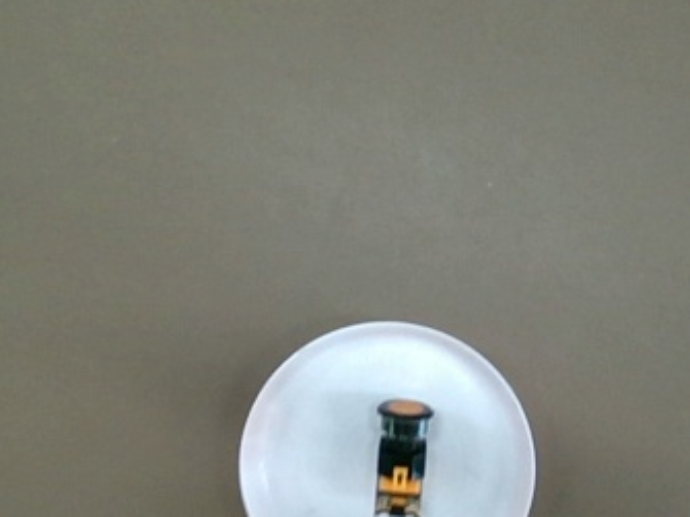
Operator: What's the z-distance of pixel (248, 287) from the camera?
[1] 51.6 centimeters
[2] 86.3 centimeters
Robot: 1
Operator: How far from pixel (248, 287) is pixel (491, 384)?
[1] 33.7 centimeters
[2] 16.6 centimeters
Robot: 2
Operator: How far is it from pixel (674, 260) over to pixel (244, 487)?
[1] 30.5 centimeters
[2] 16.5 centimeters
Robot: 1
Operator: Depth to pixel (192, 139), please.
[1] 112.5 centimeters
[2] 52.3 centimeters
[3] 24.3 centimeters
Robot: 2
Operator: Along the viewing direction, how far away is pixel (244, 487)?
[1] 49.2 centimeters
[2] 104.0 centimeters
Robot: 1
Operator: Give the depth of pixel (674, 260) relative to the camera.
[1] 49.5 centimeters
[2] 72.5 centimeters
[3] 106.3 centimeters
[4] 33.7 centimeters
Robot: 1
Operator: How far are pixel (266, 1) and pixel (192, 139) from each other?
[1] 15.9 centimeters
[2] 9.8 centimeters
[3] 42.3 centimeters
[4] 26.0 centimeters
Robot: 2
